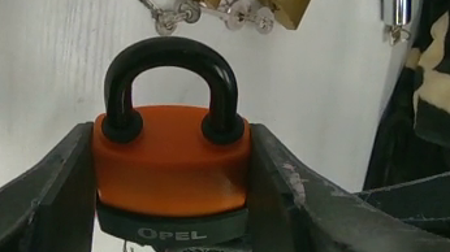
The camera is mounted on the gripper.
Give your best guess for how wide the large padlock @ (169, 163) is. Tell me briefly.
0.040 meters
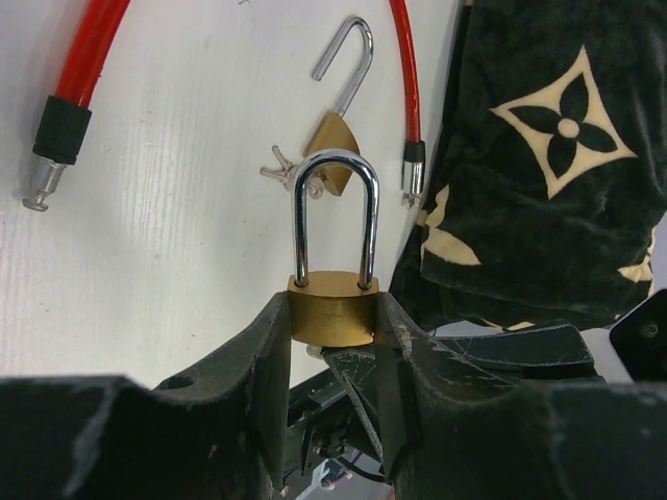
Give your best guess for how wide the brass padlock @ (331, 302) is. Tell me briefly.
0.025 meters
